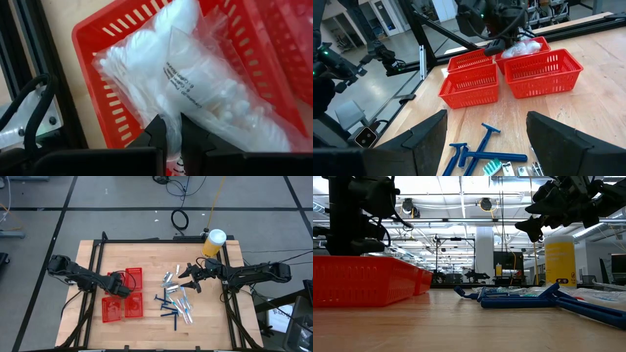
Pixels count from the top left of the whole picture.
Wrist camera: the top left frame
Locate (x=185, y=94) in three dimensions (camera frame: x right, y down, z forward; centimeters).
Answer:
(1.5, 0.3, 8.5)

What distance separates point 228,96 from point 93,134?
16.5 cm

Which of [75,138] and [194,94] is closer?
[194,94]

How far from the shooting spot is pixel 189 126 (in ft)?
0.267

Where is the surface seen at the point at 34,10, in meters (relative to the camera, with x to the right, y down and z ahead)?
(-0.148, -0.095, 0.188)

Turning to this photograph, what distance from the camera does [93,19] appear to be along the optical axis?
109mm

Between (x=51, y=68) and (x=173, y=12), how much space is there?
0.162 m

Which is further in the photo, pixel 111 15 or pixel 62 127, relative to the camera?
pixel 62 127

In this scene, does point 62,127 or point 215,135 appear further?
point 62,127

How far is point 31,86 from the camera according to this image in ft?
0.551

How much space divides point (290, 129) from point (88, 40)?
0.461ft

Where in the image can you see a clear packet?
[205, 88]

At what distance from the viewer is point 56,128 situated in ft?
0.556

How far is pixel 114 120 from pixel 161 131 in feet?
0.191

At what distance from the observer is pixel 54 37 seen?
19.3 cm

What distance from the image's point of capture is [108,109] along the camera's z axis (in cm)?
12.0

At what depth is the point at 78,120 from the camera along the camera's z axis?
192 millimetres

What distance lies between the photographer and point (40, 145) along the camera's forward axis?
0.158m
